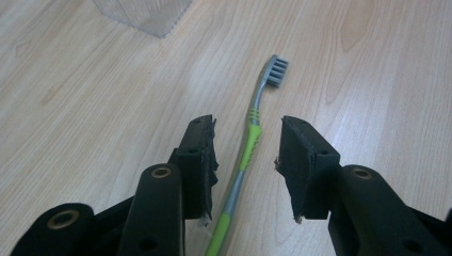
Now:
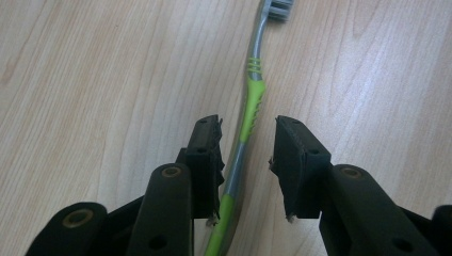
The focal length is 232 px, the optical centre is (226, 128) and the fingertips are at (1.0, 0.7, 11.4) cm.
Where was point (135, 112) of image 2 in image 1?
[153, 139]
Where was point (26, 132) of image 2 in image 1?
[51, 146]
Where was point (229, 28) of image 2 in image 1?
[237, 86]
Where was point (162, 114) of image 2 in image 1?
[176, 143]
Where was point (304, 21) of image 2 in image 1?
[291, 89]
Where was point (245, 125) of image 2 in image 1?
[244, 158]
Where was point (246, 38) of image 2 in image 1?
[249, 95]
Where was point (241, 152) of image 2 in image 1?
[240, 178]
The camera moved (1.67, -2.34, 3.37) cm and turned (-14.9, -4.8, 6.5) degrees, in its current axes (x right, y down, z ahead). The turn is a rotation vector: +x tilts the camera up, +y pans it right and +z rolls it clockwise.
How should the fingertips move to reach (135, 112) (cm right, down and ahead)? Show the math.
Match in image 1: (153, 139)
Lens distortion: small
Without the rotation = (153, 139) rotated by (14.9, 4.8, -6.5) degrees = (171, 86)
Disparity in x = 171 - 135 = 36 px
Pixels from centre = 171 - 226 = -55 px
Depth = (focal length × move right - pixels from centre × move ahead) / disparity = (232 × 1.67 - (-55) × 3.37) / 36 = (387.44 - (-185.35)) / 36 = 572.79 / 36 = 15.9 cm
Right of the camera = (x - centre x) × depth / focal length = (135 - 226) × 15.9 / 232 = -6.2 cm
Down from the camera = (y - centre y) × depth / focal length = (112 - 128) × 15.9 / 232 = -1.1 cm
Offset = (right, down, depth) - fingertips = (-6.2, -1.1, 15.9) - (1.0, 0.7, 11.4) = (-7.2, -1.8, 4.5) cm
If I closed now, would that point be between the fingertips? no
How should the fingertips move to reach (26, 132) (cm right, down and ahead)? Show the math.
Match in image 1: (51, 146)
Lens distortion: small
Without the rotation = (51, 146) rotated by (14.9, 4.8, -6.5) degrees = (79, 104)
Disparity in x = 79 - 26 = 53 px
Pixels from centre = 79 - 226 = -147 px
Depth = (focal length × move right - pixels from centre × move ahead) / disparity = (232 × 1.67 - (-147) × 3.37) / 53 = (387.44 - (-495.39)) / 53 = 882.83 / 53 = 16.7 cm
Right of the camera ≈ -14.6 cm
Down from the camera ≈ 0.3 cm
Offset = (right, down, depth) - fingertips = (-14.6, 0.3, 16.7) - (1.0, 0.7, 11.4) = (-15.6, -0.4, 5.3) cm
If I closed now, would that point be between the fingertips? no
